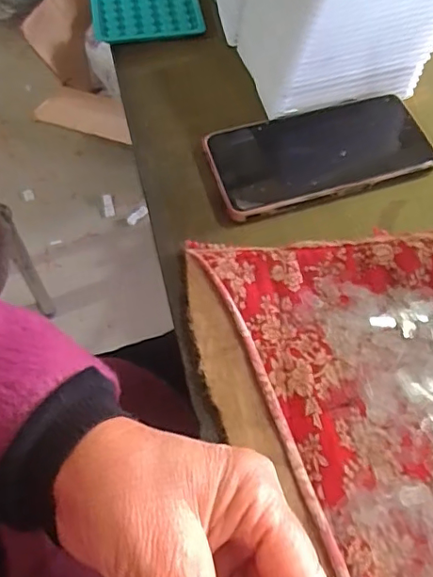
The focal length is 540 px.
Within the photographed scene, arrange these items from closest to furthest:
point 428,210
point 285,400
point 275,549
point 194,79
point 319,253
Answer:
point 275,549
point 285,400
point 319,253
point 428,210
point 194,79

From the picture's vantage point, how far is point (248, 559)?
9.98 inches

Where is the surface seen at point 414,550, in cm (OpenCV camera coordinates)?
(10.1, 13.0, 28.8)

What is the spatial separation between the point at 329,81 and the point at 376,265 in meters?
0.146

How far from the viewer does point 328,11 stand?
12.86 inches

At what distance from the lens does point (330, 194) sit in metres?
0.376

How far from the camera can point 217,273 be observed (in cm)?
34.6

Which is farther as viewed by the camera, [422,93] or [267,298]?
[422,93]

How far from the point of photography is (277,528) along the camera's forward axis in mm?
226

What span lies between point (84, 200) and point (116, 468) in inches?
40.86

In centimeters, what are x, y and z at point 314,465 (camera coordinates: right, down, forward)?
(5.3, 9.4, 30.3)

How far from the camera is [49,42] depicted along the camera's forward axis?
113.1 cm

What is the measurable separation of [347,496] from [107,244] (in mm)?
922

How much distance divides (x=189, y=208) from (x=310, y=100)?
4.95 inches

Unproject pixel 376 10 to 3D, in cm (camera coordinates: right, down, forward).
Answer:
(10.8, -18.8, 34.1)

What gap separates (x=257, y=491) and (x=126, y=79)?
31.8 cm

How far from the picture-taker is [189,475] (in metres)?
0.228

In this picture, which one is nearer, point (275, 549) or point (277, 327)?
point (275, 549)

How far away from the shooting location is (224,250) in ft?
1.164

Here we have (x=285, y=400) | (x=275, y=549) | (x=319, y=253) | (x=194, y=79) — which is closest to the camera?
(x=275, y=549)

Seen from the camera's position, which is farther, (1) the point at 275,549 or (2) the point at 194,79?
(2) the point at 194,79

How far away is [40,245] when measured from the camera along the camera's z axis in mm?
1162
